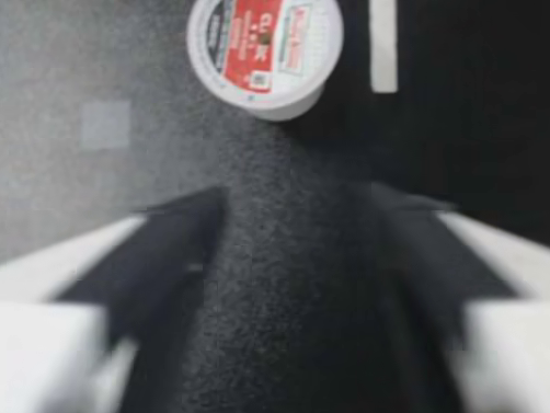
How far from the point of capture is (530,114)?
25.1 centimetres

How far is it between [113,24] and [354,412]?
0.558 feet

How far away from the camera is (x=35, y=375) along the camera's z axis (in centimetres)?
6.0

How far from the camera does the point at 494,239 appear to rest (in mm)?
86

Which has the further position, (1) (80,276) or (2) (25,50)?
(2) (25,50)

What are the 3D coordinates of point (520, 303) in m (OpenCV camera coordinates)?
(0.024, 0.009, 0.067)

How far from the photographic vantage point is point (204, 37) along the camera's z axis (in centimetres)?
22.8

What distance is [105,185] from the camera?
0.859ft

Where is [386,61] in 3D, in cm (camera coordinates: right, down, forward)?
(4.1, -5.4, 25.7)

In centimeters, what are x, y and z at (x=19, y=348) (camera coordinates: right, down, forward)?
(-2.3, 1.3, 6.4)

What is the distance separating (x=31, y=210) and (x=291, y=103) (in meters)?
0.110

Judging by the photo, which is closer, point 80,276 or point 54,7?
point 80,276

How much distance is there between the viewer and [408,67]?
10.11 inches

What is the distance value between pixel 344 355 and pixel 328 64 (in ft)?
0.332

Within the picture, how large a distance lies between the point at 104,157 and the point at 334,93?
0.089 metres

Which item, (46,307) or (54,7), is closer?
(46,307)

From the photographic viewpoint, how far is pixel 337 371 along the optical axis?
0.808 feet

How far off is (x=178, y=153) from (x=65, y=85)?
5.2 cm

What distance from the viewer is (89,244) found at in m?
0.089

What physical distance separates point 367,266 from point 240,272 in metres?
0.046

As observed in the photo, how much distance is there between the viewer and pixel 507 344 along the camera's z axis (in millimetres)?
63
